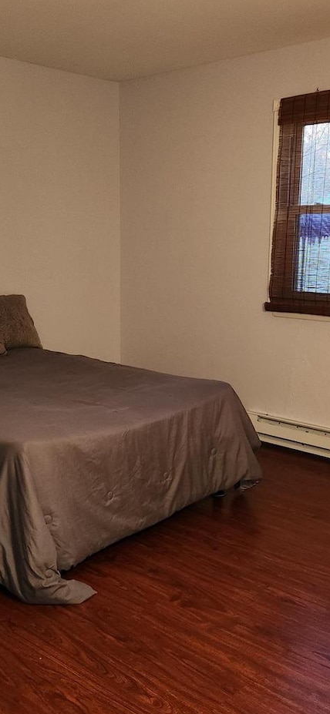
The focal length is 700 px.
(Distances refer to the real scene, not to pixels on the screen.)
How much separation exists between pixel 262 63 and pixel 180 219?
3.60 feet

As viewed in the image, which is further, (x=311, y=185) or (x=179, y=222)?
(x=179, y=222)

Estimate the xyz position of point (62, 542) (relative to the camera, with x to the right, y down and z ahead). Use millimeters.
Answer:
(-372, 672, 2509)

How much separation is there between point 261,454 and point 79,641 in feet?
7.38

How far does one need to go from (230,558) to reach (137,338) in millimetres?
2597

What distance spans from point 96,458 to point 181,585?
58cm

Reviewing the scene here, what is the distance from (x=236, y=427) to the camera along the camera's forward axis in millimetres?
3337

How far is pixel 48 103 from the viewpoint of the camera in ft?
15.1

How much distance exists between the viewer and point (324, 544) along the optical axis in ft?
9.89

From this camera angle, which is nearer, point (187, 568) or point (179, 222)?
point (187, 568)

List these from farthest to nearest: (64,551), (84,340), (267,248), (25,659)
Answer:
(84,340) → (267,248) → (64,551) → (25,659)

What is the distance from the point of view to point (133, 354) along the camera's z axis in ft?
17.3

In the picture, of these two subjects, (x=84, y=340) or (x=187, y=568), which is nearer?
(x=187, y=568)

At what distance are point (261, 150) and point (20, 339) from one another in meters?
1.87

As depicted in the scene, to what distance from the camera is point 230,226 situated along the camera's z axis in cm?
450

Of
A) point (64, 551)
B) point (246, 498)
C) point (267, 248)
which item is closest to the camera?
point (64, 551)

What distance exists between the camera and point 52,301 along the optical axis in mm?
4823

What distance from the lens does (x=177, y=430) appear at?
3035 millimetres

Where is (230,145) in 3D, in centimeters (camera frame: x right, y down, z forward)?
(41, -133, 444)

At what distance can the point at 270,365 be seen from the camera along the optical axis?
4405mm

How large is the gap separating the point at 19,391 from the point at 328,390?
186 cm

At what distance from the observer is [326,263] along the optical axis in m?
4.04

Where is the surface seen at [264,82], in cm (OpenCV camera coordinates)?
(59, -164, 422)
